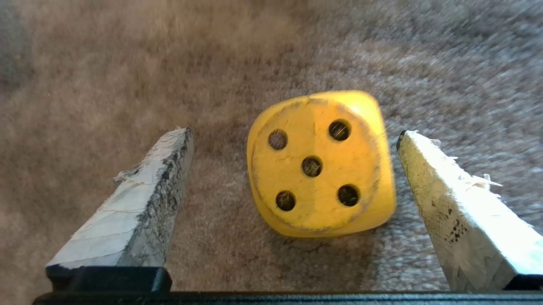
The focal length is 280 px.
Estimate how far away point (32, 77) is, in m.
0.22
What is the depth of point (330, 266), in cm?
14.4
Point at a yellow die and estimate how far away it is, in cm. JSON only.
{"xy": [319, 166], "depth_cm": 9.8}
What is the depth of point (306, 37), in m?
0.15
